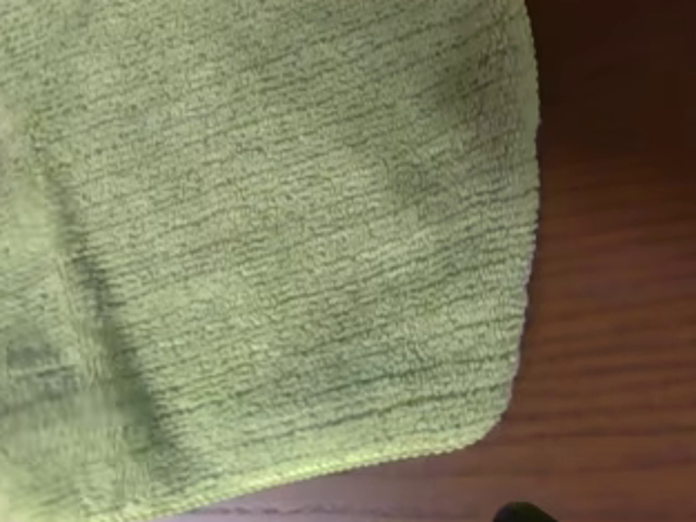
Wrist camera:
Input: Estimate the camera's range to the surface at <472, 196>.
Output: Roughly 19.5 centimeters from the viewpoint.
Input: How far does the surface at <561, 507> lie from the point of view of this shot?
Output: Around 20.4 centimeters.
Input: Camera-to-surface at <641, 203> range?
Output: The camera is 20.2 centimeters from the surface at <641, 203>.
